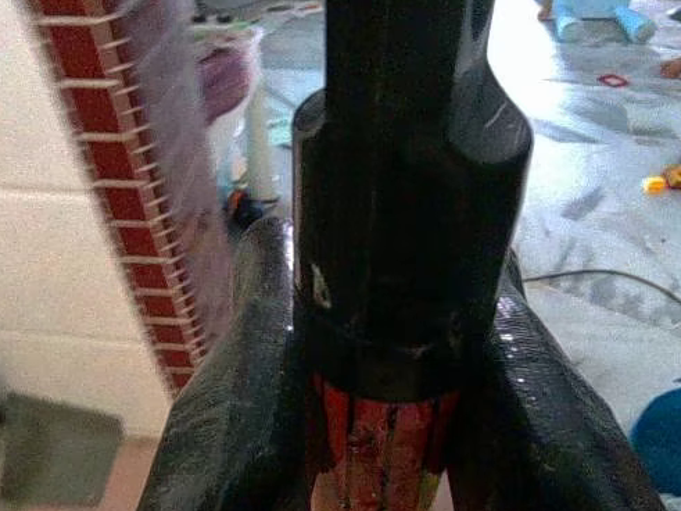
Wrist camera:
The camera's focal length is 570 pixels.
Input: Compare the depth of the spot at (194,202) and the spot at (508,389). Which is farther?
Output: The spot at (194,202) lies farther out.
Input: Compare the depth of the spot at (108,342) and the spot at (311,327). Which is farther?
Output: The spot at (108,342) lies farther out.
Input: Compare the depth of the spot at (361,406) and the spot at (18,467). Which is farther?
Output: The spot at (18,467) lies farther out.
Input: Where along the depth axis is the spot at (437,436), counting from the camera?
Output: Estimated at 73 millimetres.
